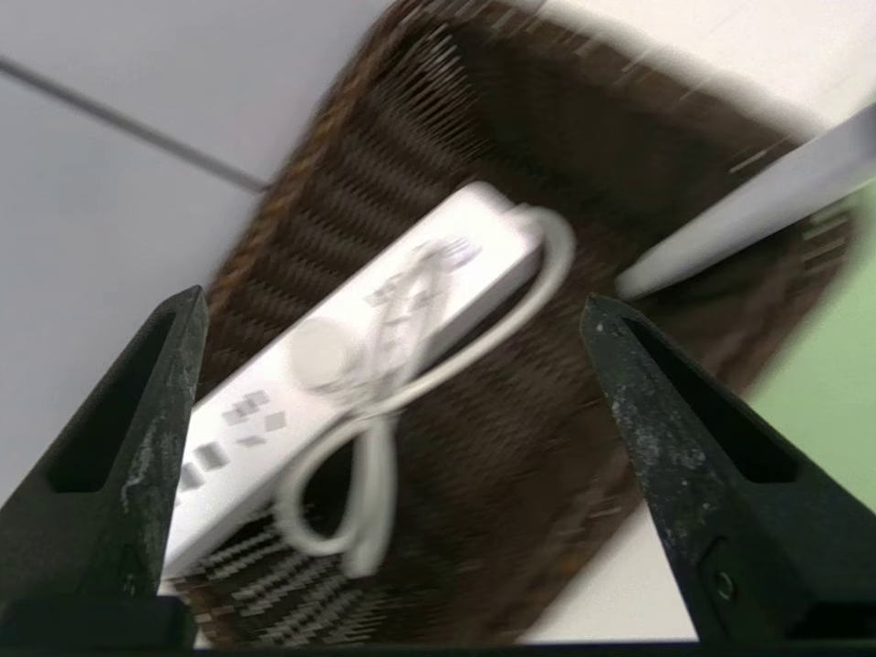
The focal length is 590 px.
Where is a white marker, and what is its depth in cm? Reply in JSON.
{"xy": [761, 211], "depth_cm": 16.8}
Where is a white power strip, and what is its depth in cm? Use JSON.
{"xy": [334, 355], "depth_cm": 26.0}
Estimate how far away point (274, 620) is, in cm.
28.3
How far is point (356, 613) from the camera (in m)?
0.31
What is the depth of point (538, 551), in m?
0.20
